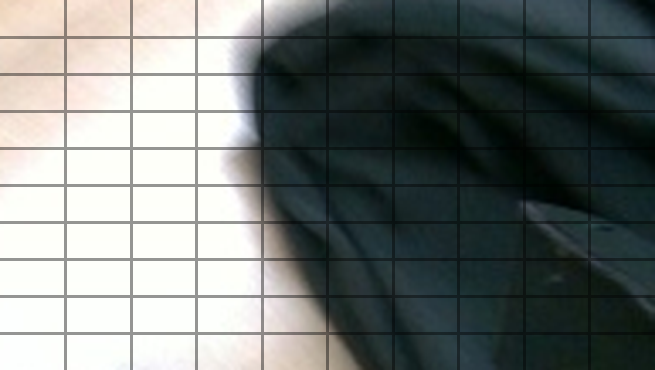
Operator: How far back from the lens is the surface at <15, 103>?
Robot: The estimated depth of the surface at <15, 103> from the camera is 0.154 metres.
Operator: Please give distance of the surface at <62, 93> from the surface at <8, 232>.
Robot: The distance from the surface at <62, 93> to the surface at <8, 232> is 0.035 metres.
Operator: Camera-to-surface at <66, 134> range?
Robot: The depth of the surface at <66, 134> is 0.155 metres.
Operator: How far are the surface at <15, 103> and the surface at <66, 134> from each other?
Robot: The surface at <15, 103> and the surface at <66, 134> are 0.014 metres apart.
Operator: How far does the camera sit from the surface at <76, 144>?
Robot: The distance from the camera to the surface at <76, 144> is 0.154 metres.
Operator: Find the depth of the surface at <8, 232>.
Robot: The camera is separated from the surface at <8, 232> by 0.142 metres.
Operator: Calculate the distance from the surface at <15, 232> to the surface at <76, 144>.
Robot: The surface at <76, 144> lies at a distance from the surface at <15, 232> of about 0.024 metres.
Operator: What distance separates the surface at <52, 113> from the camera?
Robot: The distance between the lens and the surface at <52, 113> is 0.156 metres.
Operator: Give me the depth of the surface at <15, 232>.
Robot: From the viewpoint of this photo, the surface at <15, 232> is 0.142 metres away.
